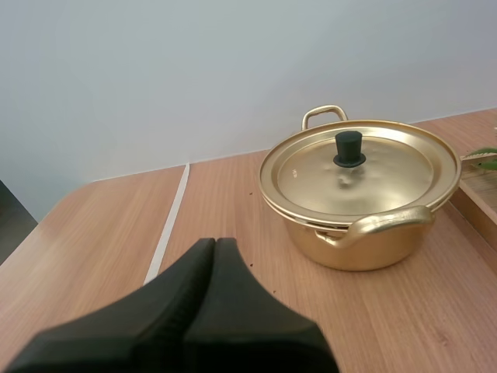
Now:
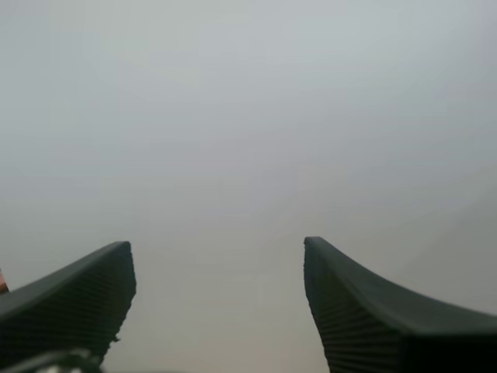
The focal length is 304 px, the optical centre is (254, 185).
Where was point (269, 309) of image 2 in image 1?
[216, 41]
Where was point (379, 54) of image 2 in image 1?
out of view
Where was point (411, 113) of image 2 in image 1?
out of view
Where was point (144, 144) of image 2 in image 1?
out of view
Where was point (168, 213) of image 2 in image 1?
out of view
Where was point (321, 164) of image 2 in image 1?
out of view
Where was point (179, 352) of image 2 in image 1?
[116, 108]
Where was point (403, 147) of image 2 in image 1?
out of view
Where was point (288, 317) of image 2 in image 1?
[240, 52]
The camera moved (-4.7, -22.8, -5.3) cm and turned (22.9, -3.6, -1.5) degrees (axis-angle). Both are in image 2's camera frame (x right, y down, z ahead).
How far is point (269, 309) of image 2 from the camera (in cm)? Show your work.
Same point in image 1: (216, 41)
Lens distortion: small
Without the rotation = (216, 41) rotated by (-22.9, 3.6, 1.5) degrees = (240, 172)
Parallax in y = 172 − 309 = -137 px
Pixels from centre = 172 − 185 = -13 px
Depth = (focal length × move down − pixels from centre × move ahead) / parallax = (304 × (-22.8) − (-13) × (-5.3)) / (-137) = (-6931.2 − 68.9) / (-137) = -7000.1 / (-137) = 51.1 cm
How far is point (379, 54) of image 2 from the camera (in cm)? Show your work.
Same point in image 1: out of view, so can't triangulate
Depth ≈ 41.4 cm
